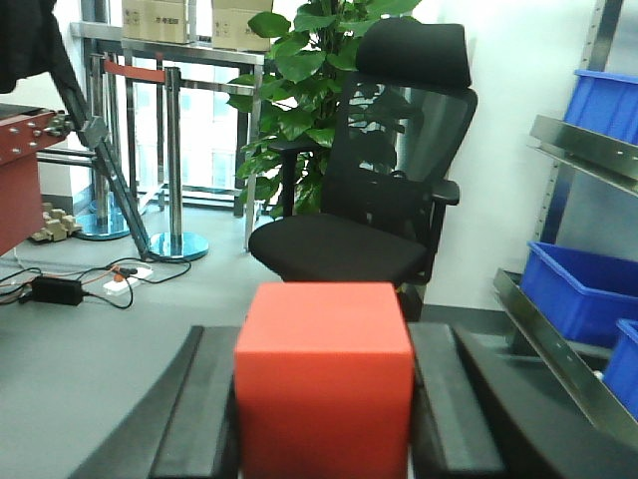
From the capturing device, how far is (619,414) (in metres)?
1.11

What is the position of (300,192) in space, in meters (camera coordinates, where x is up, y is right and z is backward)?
(0.138, -0.085, -2.235)

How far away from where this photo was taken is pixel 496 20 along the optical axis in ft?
5.35

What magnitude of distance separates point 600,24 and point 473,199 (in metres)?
0.67

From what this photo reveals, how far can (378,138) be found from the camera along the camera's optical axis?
1791 mm

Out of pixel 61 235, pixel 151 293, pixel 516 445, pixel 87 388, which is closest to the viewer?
pixel 516 445

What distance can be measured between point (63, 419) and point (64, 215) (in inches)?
61.65

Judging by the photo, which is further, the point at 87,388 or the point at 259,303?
the point at 87,388

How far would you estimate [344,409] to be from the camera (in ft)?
0.28

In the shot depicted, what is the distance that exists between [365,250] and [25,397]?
110.6 centimetres

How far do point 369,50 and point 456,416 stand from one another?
180.3 centimetres

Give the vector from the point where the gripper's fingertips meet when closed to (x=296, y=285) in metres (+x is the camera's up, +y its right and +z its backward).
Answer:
(0.016, -0.005, 0.008)

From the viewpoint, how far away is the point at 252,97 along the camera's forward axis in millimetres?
2306

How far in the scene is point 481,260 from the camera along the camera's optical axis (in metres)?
1.90

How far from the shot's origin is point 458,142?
1674 millimetres

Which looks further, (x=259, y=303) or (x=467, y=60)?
(x=467, y=60)

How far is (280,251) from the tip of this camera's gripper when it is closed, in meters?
1.39

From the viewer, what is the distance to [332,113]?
2.17 meters

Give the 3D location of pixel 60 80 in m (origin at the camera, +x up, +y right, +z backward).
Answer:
(0.424, -0.772, -1.479)

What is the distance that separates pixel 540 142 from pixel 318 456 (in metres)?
1.81

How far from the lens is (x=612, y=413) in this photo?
1138 mm

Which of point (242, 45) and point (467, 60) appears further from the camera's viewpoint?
point (242, 45)

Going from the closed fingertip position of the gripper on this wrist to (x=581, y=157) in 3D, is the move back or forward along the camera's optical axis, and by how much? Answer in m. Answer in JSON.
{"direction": "forward", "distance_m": 1.257}

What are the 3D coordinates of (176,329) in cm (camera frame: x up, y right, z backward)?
(-40.6, -53.8, -186.7)

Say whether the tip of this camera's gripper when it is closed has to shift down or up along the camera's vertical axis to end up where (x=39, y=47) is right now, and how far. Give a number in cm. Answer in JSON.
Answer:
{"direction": "up", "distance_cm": 47.7}

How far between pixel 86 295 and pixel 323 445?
219.8cm

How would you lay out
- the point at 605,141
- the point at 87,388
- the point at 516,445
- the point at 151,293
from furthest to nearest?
the point at 151,293 → the point at 87,388 → the point at 605,141 → the point at 516,445
